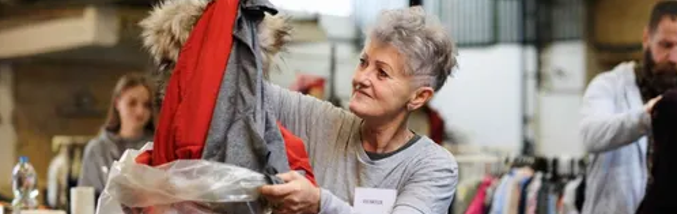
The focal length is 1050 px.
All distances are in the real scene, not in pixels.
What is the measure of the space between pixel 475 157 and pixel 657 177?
2338 millimetres

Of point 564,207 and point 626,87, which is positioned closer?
point 626,87

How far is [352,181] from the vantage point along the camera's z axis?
1.93 metres

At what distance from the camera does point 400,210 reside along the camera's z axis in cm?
183

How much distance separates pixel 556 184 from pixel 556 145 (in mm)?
4253

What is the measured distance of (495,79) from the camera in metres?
9.35

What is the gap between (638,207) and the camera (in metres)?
2.98

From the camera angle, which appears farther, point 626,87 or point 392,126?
point 626,87

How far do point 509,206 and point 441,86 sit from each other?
314cm

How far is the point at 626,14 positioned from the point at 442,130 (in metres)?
4.27

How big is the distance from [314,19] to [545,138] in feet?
12.7

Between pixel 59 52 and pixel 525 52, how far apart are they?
426 cm

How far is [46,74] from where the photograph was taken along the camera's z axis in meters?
7.65

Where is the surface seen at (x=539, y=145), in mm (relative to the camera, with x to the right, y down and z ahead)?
(1767, 335, 9247)

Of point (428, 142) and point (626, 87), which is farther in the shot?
point (626, 87)

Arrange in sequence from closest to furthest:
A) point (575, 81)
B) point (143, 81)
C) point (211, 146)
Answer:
point (211, 146), point (143, 81), point (575, 81)

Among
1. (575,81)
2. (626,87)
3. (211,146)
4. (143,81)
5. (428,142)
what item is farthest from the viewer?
(575,81)

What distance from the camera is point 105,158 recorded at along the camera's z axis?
4067 millimetres

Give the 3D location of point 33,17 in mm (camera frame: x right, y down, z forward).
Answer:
(-2004, -589, 6994)

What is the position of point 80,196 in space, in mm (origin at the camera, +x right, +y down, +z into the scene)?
(-661, 231, 2729)

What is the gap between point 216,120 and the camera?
1656 mm

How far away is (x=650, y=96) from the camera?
3056 mm

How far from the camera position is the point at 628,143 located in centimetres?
294
